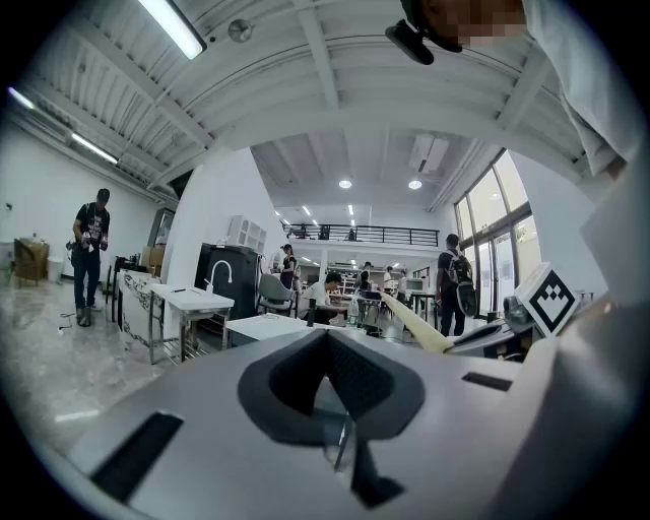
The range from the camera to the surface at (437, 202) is 18.1 ft.
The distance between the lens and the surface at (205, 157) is 5.5 ft.
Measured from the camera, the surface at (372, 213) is 23.4 ft away.
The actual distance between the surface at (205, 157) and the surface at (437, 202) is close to 25.3 ft.
